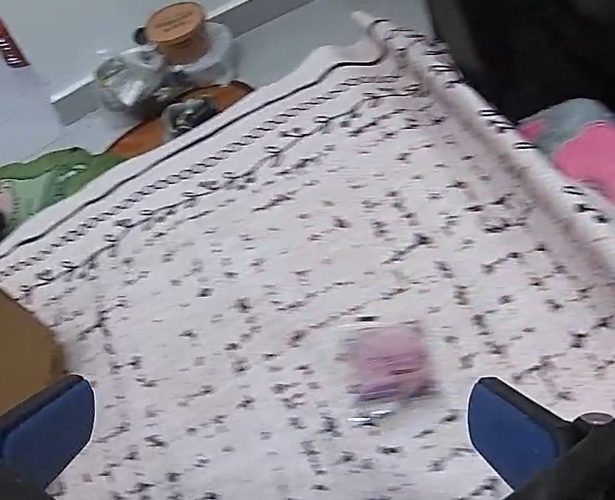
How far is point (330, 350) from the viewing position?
0.355 metres

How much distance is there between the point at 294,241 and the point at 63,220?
219 millimetres

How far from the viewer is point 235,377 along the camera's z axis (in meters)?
0.366

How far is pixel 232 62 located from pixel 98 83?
0.991 feet

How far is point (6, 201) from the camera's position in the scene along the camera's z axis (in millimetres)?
1285

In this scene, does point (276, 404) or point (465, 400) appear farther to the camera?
point (276, 404)

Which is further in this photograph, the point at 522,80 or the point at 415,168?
the point at 415,168

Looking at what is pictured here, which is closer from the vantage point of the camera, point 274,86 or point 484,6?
point 484,6

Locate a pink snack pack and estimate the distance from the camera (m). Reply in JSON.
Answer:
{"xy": [390, 363], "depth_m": 0.316}

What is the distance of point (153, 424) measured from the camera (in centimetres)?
36.1

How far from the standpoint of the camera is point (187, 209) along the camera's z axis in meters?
0.448

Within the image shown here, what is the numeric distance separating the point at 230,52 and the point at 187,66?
10.6 centimetres

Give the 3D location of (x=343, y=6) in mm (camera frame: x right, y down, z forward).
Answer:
(91, -590, 1413)

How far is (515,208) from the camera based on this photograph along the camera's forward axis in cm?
37.3

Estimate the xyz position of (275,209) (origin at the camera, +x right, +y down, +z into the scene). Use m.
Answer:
(-0.022, -0.028, 0.429)

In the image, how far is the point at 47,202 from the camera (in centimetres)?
124.1

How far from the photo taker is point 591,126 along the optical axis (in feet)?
1.093

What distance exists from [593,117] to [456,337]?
15.5 centimetres
